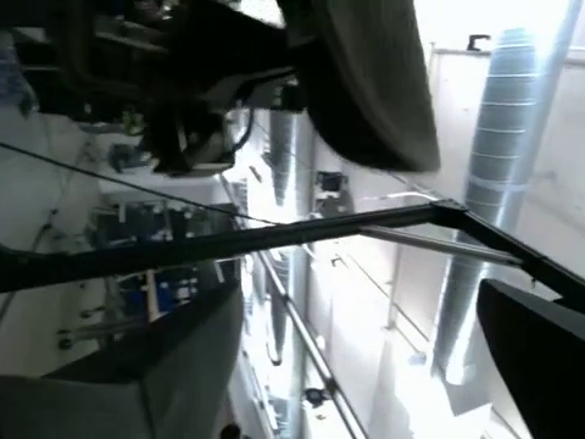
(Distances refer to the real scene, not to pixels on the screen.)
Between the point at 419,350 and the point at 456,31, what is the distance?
8.187ft

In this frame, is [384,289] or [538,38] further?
[384,289]

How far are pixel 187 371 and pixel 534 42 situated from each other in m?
1.93

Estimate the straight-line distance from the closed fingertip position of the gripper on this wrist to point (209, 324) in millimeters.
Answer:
44

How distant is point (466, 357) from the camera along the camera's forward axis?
2302 millimetres

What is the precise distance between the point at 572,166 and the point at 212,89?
7.192 feet

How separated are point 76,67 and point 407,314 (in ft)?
11.49

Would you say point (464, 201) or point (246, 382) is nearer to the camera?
point (464, 201)

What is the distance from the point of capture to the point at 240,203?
17.984ft

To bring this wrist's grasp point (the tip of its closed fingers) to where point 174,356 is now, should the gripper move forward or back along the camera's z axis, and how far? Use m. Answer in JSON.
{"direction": "back", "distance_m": 0.038}

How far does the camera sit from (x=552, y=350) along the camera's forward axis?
0.07 m

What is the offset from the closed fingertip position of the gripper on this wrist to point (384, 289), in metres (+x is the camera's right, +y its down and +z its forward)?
(0.865, 0.651, 3.607)

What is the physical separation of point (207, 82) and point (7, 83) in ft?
3.74

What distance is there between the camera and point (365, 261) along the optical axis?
4.04 metres

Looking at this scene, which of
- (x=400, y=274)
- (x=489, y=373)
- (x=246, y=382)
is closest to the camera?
(x=489, y=373)

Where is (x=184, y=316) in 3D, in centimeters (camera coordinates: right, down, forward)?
(-2.2, 2.0, 8.3)

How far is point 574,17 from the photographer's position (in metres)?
1.51

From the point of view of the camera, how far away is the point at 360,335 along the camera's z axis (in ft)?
13.77

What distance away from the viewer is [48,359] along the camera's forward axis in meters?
3.94

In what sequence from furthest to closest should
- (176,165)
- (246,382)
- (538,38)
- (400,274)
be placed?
1. (246,382)
2. (400,274)
3. (538,38)
4. (176,165)

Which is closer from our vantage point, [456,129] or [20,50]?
[20,50]

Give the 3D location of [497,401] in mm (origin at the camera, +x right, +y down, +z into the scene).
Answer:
(1365, 1213, 2495)

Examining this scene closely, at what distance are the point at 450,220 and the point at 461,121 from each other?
192.9 cm

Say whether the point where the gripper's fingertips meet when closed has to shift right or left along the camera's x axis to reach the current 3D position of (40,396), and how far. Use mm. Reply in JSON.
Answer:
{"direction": "left", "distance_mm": 45}

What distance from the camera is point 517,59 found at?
1.59 metres

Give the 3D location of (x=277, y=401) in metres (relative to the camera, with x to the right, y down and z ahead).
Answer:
(-0.209, 2.587, 5.584)

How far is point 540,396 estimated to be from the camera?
0.08 m
